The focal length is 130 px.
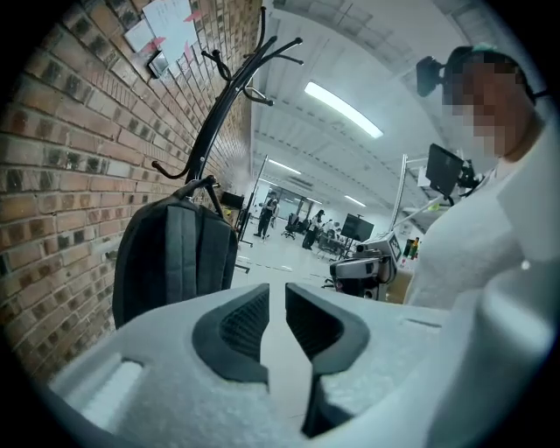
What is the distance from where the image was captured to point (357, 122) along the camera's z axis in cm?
131.4

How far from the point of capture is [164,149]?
51.9 cm

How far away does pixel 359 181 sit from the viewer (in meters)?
3.90

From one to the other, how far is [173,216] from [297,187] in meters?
4.51

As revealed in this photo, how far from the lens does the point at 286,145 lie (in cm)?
349.8

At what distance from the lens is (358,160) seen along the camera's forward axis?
2.83 meters

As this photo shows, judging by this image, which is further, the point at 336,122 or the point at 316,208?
the point at 316,208

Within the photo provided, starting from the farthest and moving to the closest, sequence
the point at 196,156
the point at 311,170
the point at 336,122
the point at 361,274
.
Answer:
the point at 311,170 → the point at 336,122 → the point at 196,156 → the point at 361,274

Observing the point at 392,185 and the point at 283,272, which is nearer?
the point at 283,272

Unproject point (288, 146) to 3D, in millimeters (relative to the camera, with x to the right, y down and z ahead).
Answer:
(240, -2235, 3513)

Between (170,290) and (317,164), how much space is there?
13.891 ft

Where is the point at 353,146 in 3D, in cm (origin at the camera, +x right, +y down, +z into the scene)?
(151.8, -160.2, 231.8)

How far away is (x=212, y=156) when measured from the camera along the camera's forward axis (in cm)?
118.2

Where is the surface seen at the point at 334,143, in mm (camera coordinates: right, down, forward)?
(1237, -1823, 2598)

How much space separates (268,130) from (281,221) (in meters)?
2.84

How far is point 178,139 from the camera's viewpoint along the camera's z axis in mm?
587

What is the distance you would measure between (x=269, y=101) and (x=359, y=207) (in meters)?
5.04

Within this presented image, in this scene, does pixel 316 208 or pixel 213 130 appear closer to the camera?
pixel 213 130

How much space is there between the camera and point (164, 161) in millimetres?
553

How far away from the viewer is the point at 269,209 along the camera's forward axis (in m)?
4.27

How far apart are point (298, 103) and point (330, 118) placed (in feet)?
2.03

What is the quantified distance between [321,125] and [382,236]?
2.69m

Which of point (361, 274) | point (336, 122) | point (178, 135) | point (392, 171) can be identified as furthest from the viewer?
point (392, 171)
